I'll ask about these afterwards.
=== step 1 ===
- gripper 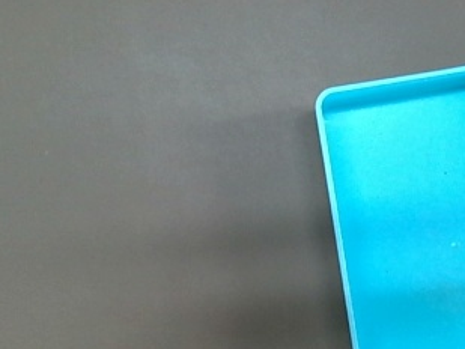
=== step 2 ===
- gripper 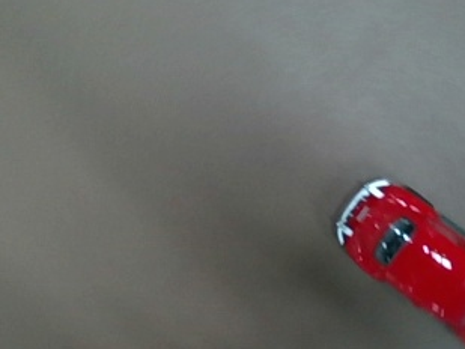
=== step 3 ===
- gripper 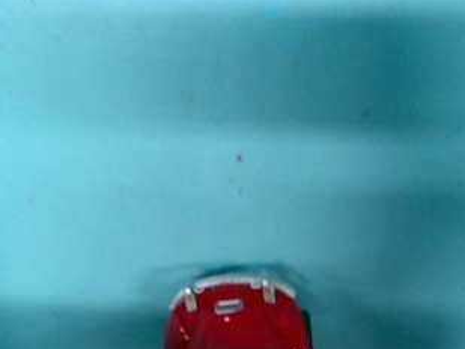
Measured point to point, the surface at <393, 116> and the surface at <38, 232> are 117 millimetres apart.
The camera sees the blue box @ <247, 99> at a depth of 173 millimetres.
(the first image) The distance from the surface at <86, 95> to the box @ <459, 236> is 375 millimetres.
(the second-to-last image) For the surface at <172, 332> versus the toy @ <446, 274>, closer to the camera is the toy @ <446, 274>.
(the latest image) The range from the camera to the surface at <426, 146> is 172 millimetres.
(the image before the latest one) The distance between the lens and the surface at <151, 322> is 321 millimetres.
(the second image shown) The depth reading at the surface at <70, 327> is 329 millimetres.
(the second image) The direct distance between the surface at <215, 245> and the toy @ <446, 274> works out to 120 millimetres.
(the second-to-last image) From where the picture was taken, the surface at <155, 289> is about 319 millimetres away.
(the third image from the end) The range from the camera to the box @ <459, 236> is 539 millimetres.
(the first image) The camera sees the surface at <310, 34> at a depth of 542 millimetres.
